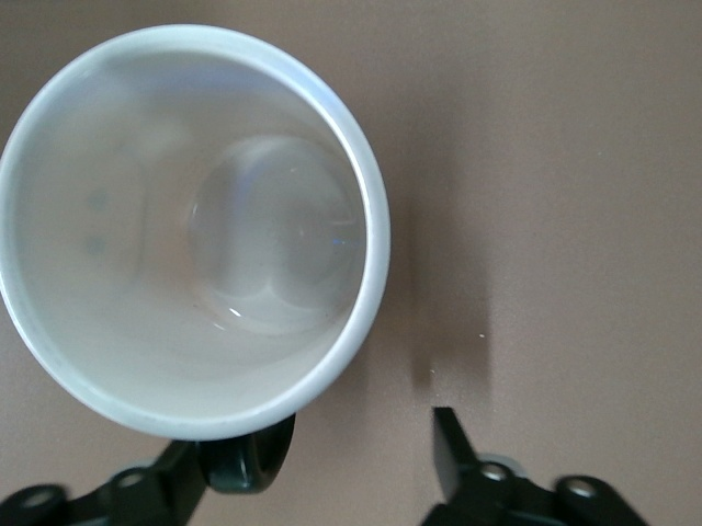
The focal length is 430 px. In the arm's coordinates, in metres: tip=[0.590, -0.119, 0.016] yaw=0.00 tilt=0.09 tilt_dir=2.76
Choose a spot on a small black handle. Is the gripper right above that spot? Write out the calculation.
Small black handle: at (239, 465)
Where the gripper would land: (332, 397)
Gap right in the picture ≈ -0.017 m
Gap up in the picture ≈ 0.007 m (as if seen from straight overhead; perspective puts the point's pixel below the landing spot)
Picture right, in the arm's axes = (cos(yaw), sin(yaw)) = (cos(0.00), sin(0.00)) = (1.000, 0.000)
Picture up, in the arm's axes = (-sin(yaw), cos(yaw)) = (0.000, 1.000)
Move = gap right × picture right + gap up × picture up = -0.017 × (1.000, 0.000) + 0.007 × (0.000, 1.000) = (-0.017, 0.007) m
New position = tip + move = (0.590, -0.119) + (-0.017, 0.007) = (0.573, -0.112) m
Length of the move = √((-0.017)² + 0.007²) = 0.018 m
Lined up (within 0.02 m)? 0.018 < 0.02, so yes
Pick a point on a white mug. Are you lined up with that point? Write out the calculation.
White mug: at (195, 219)
Where the gripper would land: (332, 397)
Gap right in the picture ≈ -0.059 m
Gap up in the picture ≈ 0.078 m
Picture right, in the arm's axes = (cos(yaw), sin(yaw)) = (cos(0.00), sin(0.00)) = (1.000, 0.000)
Picture up, in the arm's axes = (-sin(yaw), cos(yaw)) = (0.000, 1.000)
Move = gap right × picture right + gap up × picture up = -0.059 × (1.000, 0.000) + 0.078 × (0.000, 1.000) = (-0.059, 0.078) m
New position = tip + move = (0.590, -0.119) + (-0.059, 0.078) = (0.531, -0.041) m
Length of the move = √((-0.059)² + 0.078²) = 0.098 m
Lined up (within 0.02 m)? 0.098 ≥ 0.02, so no
